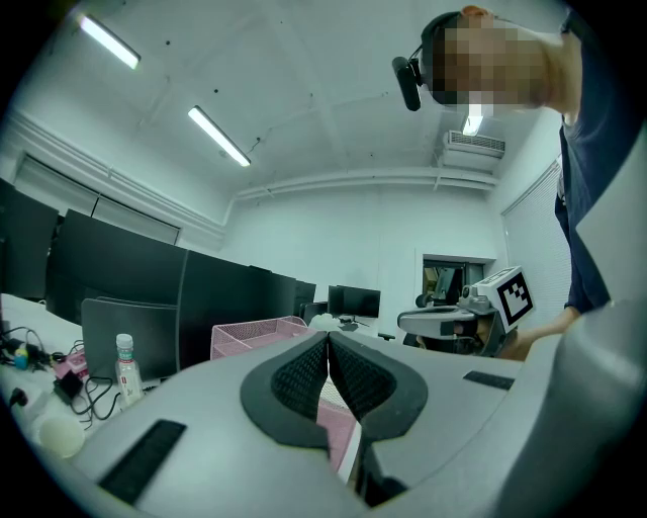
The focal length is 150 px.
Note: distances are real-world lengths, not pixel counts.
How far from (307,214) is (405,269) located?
6.266ft

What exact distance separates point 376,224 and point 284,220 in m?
1.739

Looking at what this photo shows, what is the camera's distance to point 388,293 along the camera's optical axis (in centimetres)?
197.2

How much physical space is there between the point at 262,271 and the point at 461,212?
282.6 centimetres

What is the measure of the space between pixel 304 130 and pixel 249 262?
2633 mm

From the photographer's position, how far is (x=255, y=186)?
3.025m

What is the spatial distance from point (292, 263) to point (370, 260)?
51.29 inches

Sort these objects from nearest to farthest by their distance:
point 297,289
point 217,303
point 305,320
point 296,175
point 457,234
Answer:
1. point 217,303
2. point 305,320
3. point 297,289
4. point 457,234
5. point 296,175

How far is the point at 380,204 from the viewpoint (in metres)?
2.353

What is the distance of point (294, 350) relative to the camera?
79 mm

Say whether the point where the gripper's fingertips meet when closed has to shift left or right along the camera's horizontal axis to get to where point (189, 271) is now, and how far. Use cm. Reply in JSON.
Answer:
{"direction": "left", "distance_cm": 32.1}

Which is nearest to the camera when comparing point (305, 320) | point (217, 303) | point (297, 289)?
point (217, 303)

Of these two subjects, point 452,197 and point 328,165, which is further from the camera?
point 328,165

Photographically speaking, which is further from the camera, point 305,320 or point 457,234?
point 457,234

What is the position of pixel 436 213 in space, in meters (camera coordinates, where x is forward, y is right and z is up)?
(2.008, 1.731, 0.688)

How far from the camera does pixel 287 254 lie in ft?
8.823

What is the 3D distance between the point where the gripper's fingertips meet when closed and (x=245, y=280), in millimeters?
433

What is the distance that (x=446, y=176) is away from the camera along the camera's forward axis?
1.688 meters

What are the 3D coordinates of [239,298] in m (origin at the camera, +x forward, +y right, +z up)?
(0.426, -0.263, -0.126)

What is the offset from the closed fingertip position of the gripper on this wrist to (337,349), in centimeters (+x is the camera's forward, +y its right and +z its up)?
(-1.7, 0.0, -0.8)

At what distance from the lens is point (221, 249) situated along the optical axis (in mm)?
3341

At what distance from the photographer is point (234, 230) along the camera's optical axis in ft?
11.000

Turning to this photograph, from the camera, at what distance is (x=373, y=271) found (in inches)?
83.81

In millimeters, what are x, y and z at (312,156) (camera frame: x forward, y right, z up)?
(2497, -215, 1879)

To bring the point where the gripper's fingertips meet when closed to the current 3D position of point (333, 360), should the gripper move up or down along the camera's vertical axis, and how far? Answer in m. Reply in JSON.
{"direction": "down", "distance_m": 0.019}

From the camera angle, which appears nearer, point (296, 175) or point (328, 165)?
point (328, 165)
